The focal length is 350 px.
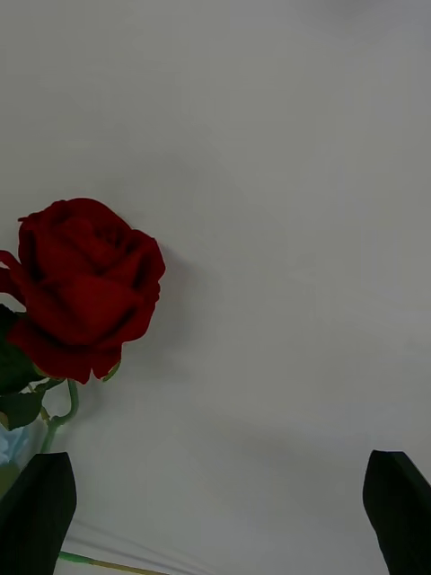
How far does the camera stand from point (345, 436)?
23.2 cm

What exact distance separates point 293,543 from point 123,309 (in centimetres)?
22.9

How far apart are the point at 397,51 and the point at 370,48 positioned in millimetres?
13

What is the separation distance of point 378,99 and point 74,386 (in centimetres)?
24.7

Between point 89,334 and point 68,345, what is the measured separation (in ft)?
0.035

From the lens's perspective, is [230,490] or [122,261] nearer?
[122,261]

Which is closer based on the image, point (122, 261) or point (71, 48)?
point (122, 261)

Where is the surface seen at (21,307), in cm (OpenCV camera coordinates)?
(-12.1, 1.2, 22.4)

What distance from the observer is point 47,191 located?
204 mm

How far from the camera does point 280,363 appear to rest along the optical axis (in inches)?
8.73

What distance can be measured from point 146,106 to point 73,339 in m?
0.127

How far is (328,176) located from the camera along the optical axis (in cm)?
19.0

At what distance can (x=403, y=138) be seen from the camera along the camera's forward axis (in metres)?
0.183

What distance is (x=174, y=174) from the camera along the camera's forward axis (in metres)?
0.196

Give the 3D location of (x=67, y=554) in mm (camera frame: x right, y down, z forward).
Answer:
(-115, 215, 282)

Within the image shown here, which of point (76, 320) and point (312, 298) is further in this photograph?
point (312, 298)

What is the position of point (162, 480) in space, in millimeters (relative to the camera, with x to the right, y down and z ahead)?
(-35, 139, 254)

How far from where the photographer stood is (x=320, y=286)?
20.7 cm

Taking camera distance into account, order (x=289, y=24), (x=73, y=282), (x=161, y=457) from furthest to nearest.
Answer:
(x=161, y=457)
(x=289, y=24)
(x=73, y=282)

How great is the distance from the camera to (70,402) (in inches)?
9.52

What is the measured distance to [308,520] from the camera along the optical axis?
25.3 cm

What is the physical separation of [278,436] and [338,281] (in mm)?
112

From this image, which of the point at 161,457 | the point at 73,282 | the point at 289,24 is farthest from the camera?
the point at 161,457
